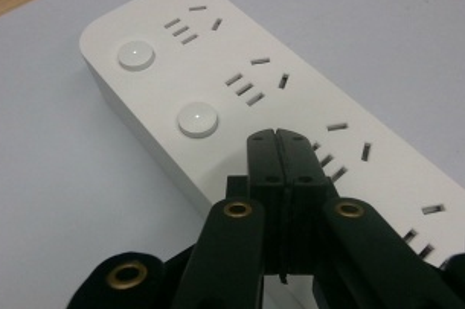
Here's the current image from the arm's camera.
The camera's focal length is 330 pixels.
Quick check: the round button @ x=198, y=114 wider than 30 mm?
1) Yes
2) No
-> 2)
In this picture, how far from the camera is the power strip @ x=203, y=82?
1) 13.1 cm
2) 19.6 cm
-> 1)
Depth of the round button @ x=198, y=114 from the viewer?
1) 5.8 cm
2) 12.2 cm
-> 2)
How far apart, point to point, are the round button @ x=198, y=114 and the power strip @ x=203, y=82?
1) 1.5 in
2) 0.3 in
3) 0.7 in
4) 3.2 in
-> 3)
